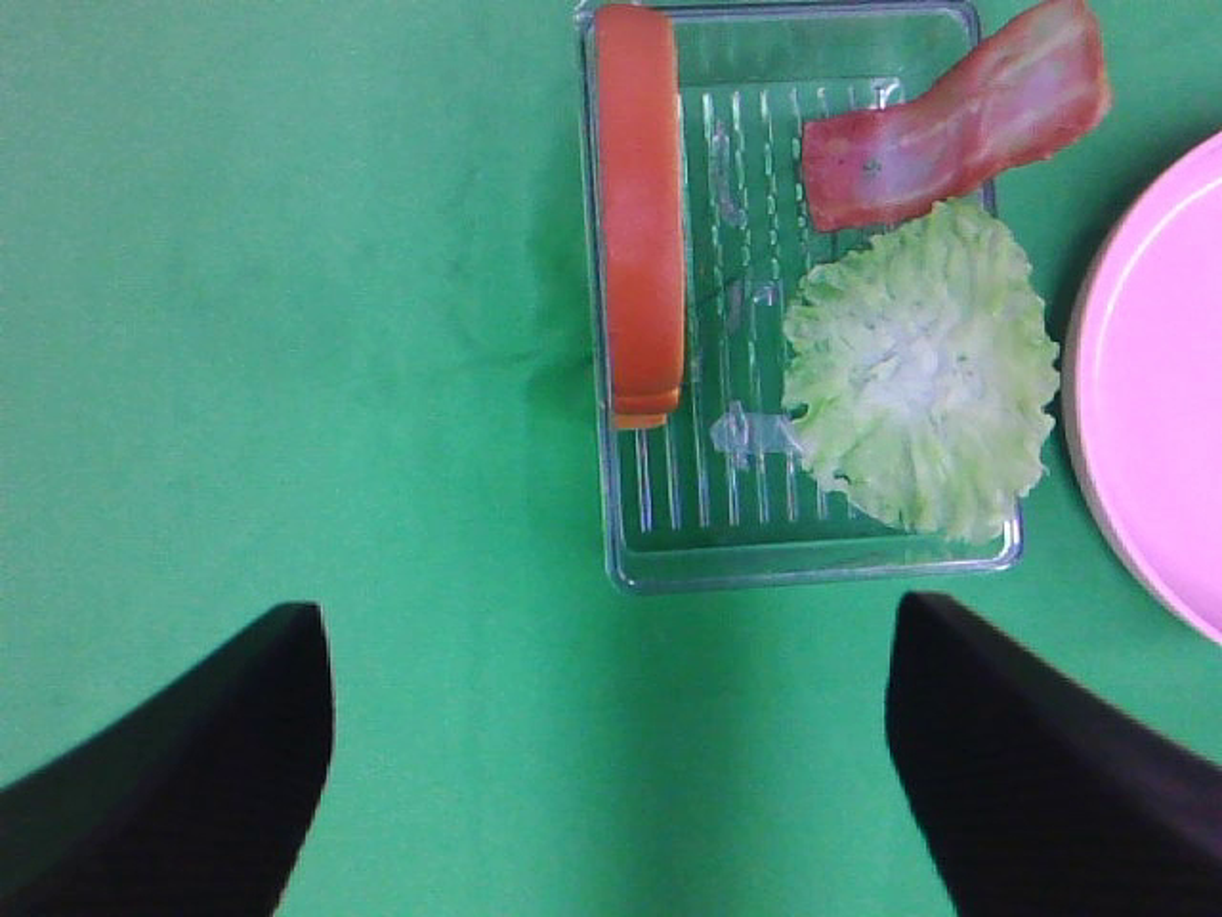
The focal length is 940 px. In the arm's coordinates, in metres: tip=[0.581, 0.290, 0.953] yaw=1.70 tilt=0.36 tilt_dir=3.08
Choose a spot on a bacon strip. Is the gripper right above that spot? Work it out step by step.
Bacon strip: pixel (1028, 90)
Spot straight below the gripper: (552, 497)
Offset right in the picture ~ 0.139 m
Offset up in the picture ~ 0.130 m
Picture right, in the arm's axes = (cos(yaw), sin(yaw)) = (cos(1.70), sin(1.70)) = (-0.129, 0.992)
Picture up, in the arm's axes = (-sin(yaw), cos(yaw)) = (-0.992, -0.129)
Move = offset right * picture right + offset up * picture up = 0.139 * (-0.129, 0.992) + 0.130 * (-0.992, -0.129) = (-0.147, 0.121) m
New position = tip + move = (0.581, 0.290) + (-0.147, 0.121) = (0.434, 0.411) m
Length of the move = sqrt((-0.147)**2 + 0.121**2) = 0.190 m
Lined up (within 0.02 m)? 0.190 >= 0.02, so no
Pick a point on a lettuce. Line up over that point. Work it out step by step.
Lettuce: pixel (923, 381)
Spot straight below the gripper: (552, 497)
Offset right in the picture ~ 0.133 m
Offset up in the picture ~ 0.044 m
Picture right, in the arm's axes = (cos(yaw), sin(yaw)) = (cos(1.70), sin(1.70)) = (-0.129, 0.992)
Picture up, in the arm's axes = (-sin(yaw), cos(yaw)) = (-0.992, -0.129)
Move = offset right * picture right + offset up * picture up = 0.133 * (-0.129, 0.992) + 0.044 * (-0.992, -0.129) = (-0.061, 0.126) m
New position = tip + move = (0.581, 0.290) + (-0.061, 0.126) = (0.520, 0.416) m
Length of the move = sqrt((-0.061)**2 + 0.126**2) = 0.140 m
Lined up to begin with (within 0.02 m)? 0.140 >= 0.02, so no
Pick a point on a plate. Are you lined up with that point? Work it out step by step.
Plate: pixel (1142, 354)
Spot straight below the gripper: (552, 497)
Offset right in the picture ~ 0.217 m
Offset up in the picture ~ 0.056 m
Picture right, in the arm's axes = (cos(yaw), sin(yaw)) = (cos(1.70), sin(1.70)) = (-0.129, 0.992)
Picture up, in the arm's axes = (-sin(yaw), cos(yaw)) = (-0.992, -0.129)
Move = offset right * picture right + offset up * picture up = 0.217 * (-0.129, 0.992) + 0.056 * (-0.992, -0.129) = (-0.084, 0.208) m
New position = tip + move = (0.581, 0.290) + (-0.084, 0.208) = (0.497, 0.498) m
Length of the move = sqrt((-0.084)**2 + 0.208**2) = 0.224 m
Lined up (within 0.02 m)? 0.224 >= 0.02, so no
